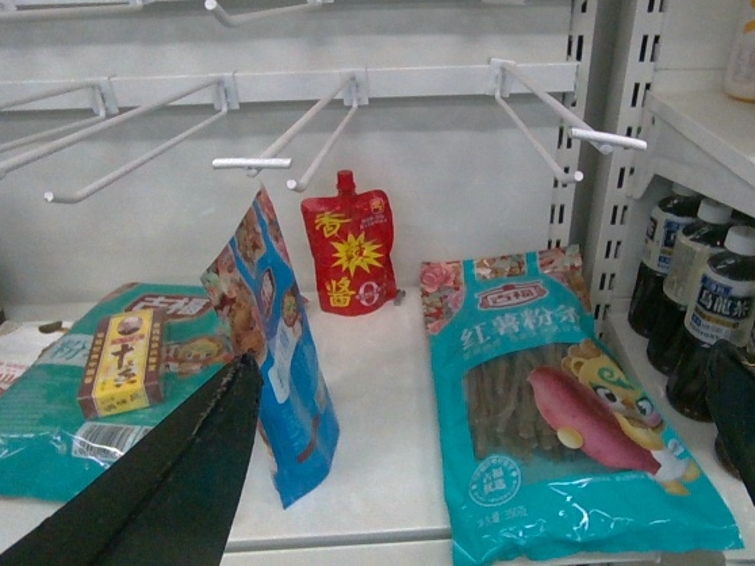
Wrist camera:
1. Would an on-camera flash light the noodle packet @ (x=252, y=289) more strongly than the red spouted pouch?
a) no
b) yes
b
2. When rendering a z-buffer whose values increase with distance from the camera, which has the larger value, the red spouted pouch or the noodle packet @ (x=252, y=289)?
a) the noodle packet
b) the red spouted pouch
b
